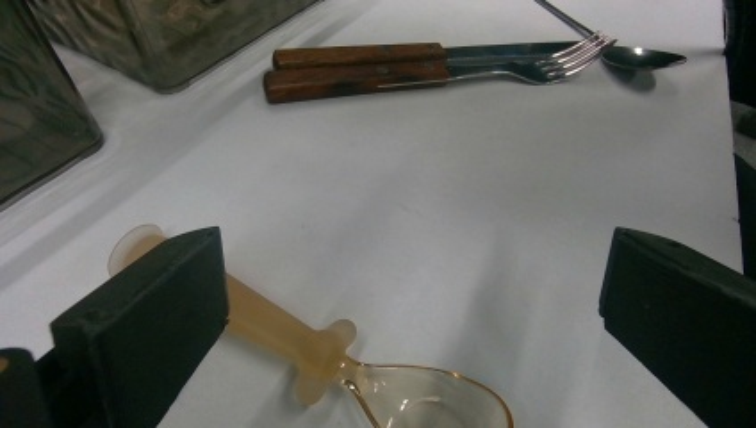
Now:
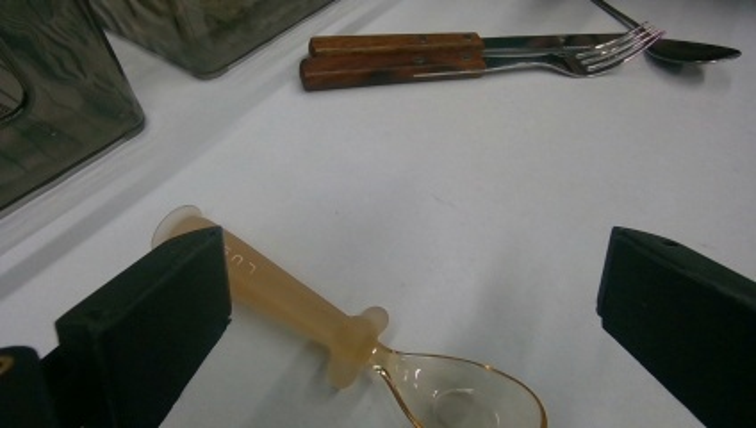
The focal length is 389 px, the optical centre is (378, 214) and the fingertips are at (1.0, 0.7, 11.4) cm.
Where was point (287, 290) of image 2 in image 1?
[250, 307]
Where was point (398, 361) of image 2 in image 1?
[367, 373]
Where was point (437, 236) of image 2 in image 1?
[405, 245]
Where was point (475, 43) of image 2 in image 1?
[438, 53]
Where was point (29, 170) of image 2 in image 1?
out of view
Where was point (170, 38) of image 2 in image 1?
[127, 53]
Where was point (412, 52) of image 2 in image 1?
[376, 63]
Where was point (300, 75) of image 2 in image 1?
[264, 88]
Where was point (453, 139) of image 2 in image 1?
[419, 148]
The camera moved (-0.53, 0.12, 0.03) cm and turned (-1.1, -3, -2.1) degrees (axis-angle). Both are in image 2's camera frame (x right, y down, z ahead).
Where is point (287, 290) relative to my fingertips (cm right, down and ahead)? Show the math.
Same point in image 1: (250, 307)
Lens distortion: small
Corrected for the turn = (250, 307) rotated by (1.1, 3, 2.1) degrees = (270, 293)
Disparity in x = 270 - 287 = -17 px
Pixels from centre = 270 - 378 = -108 px
Depth = (focal length × move right - pixels from centre × move ahead) / disparity = (389 × (-0.53) - (-108) × 0.03) / (-17) = (-206.17 - (-3.24)) / (-17) = -202.93 / (-17) = 11.9 cm
Right of the camera = (x - centre x) × depth / focal length = (287 - 378) × 11.9 / 389 = -2.8 cm
Down from the camera = (y - centre y) × depth / focal length = (290 - 214) × 11.9 / 389 = 2.3 cm
Offset = (right, down, depth) - fingertips = (-2.8, 2.3, 11.9) - (1.0, 0.7, 11.4) = (-3.8, 1.6, 0.5) cm
If I closed now, would that point be between the fingertips? maybe
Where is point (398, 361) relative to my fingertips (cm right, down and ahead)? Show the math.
Same point in image 1: (367, 373)
Lens distortion: small
Corrected for the turn = (367, 373) rotated by (1.1, 3, 2.1) degrees = (382, 364)
Disparity in x = 382 - 398 = -16 px
Pixels from centre = 382 - 378 = 4 px
Depth = (focal length × move right - pixels from centre × move ahead) / disparity = (389 × (-0.53) - 4 × 0.03) / (-16) = (-206.17 - 0.12) / (-16) = -206.29 / (-16) = 12.9 cm
Right of the camera = (x - centre x) × depth / focal length = (398 - 378) × 12.9 / 389 = 0.7 cm
Down from the camera = (y - centre y) × depth / focal length = (361 - 214) × 12.9 / 389 = 4.9 cm
Offset = (right, down, depth) - fingertips = (0.7, 4.9, 12.9) - (1.0, 0.7, 11.4) = (-0.3, 4.2, 1.5) cm
If I closed now, would that point be between the fingertips? no
